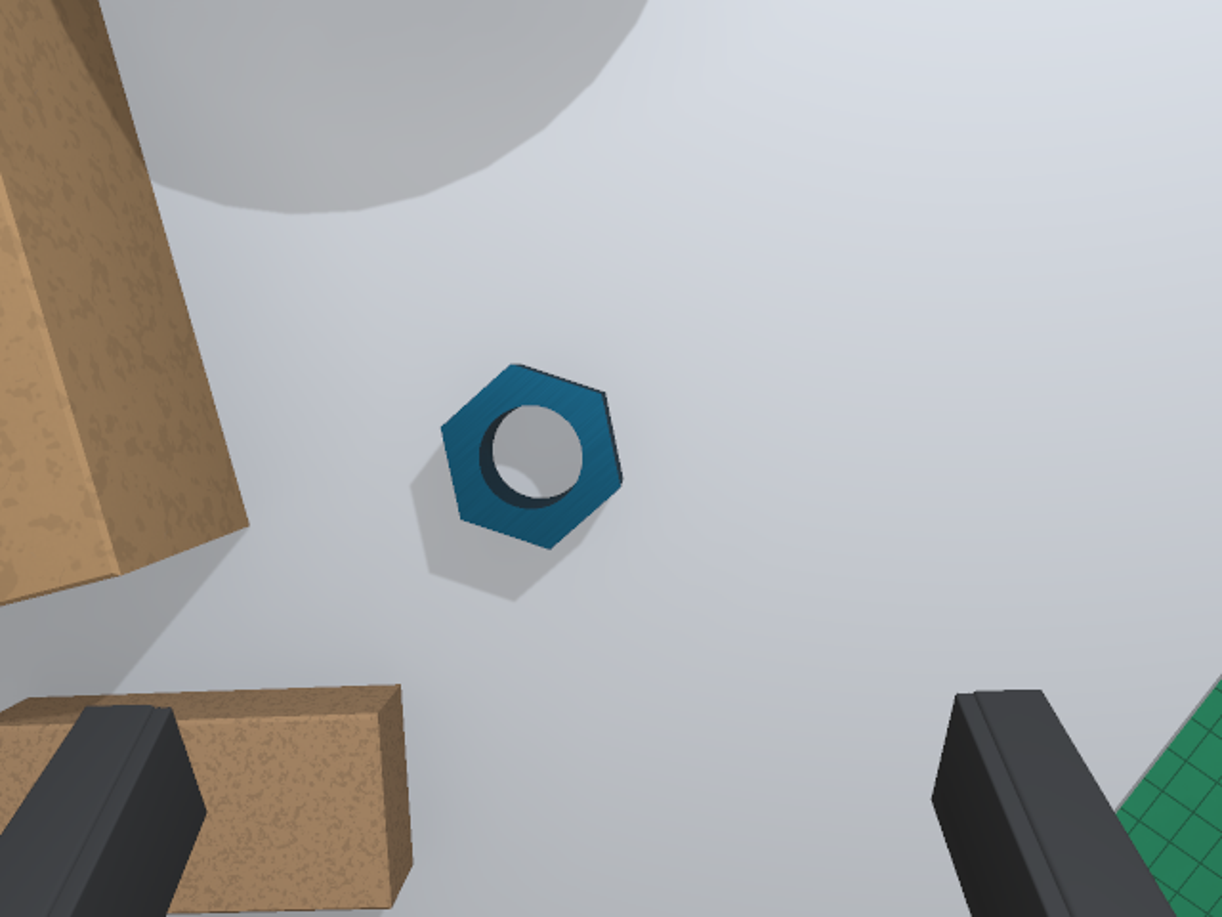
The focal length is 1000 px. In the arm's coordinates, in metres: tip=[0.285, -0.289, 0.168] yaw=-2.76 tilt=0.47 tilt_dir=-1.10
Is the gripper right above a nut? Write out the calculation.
Nut: at (485, 480)
Where the gripper would land: (605, 583)
Gap right in the picture ≈ -0.023 m
Gap up in the picture ≈ 0.024 m
Picture right, in the arm's axes = (cos(yaw), sin(yaw)) = (cos(-2.76), sin(-2.76)) = (-0.928, -0.372)
Picture up, in the arm's axes = (-sin(yaw), cos(yaw)) = (0.372, -0.928)
Move = gap right × picture right + gap up × picture up = -0.023 × (-0.928, -0.372) + 0.024 × (0.372, -0.928) = (0.030, -0.014) m
Goal = tip + move = (0.285, -0.289) + (0.030, -0.014) = (0.315, -0.303) m
Length of the move = √(0.030² + (-0.014)²) = 0.033 m
Lined up (within 0.02 m)? 0.033 ≥ 0.02, so no
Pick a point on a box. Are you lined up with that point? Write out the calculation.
Box: at (264, 791)
Where the gripper would land: (605, 583)
Gap right in the picture ≈ -0.067 m
Gap up in the picture ≈ -0.037 m
Picture right, in the arm's axes = (cos(yaw), sin(yaw)) = (cos(-2.76), sin(-2.76)) = (-0.928, -0.372)
Picture up, in the arm's axes = (-sin(yaw), cos(yaw)) = (0.372, -0.928)
Move = gap right × picture right + gap up × picture up = -0.067 × (-0.928, -0.372) + (-0.037) × (0.372, -0.928) = (0.048, 0.059) m
Goal = tip + move = (0.285, -0.289) + (0.048, 0.059) = (0.333, -0.230) m
Length of the move = √(0.048² + 0.059²) = 0.076 m
Lined up (within 0.02 m)? 0.076 ≥ 0.02, so no
